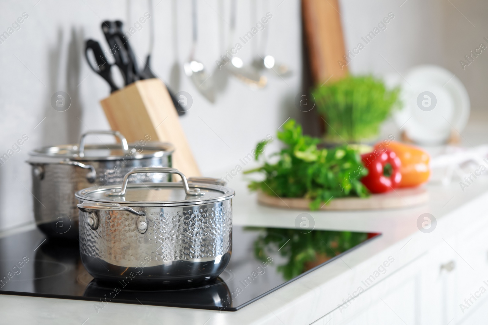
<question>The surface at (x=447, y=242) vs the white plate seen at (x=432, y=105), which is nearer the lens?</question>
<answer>The surface at (x=447, y=242) sits closer.</answer>
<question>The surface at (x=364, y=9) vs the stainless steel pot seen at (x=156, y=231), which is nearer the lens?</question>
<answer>The stainless steel pot seen at (x=156, y=231) sits closer.</answer>
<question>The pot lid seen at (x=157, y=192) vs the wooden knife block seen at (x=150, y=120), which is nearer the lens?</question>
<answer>The pot lid sits closer.</answer>
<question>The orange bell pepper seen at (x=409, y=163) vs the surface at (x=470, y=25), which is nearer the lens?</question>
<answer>The orange bell pepper seen at (x=409, y=163) sits closer.</answer>
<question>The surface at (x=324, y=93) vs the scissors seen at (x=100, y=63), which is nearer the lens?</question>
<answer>The scissors seen at (x=100, y=63) sits closer.</answer>
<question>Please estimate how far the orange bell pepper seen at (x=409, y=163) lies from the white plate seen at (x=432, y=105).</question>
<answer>roughly 96.9cm</answer>
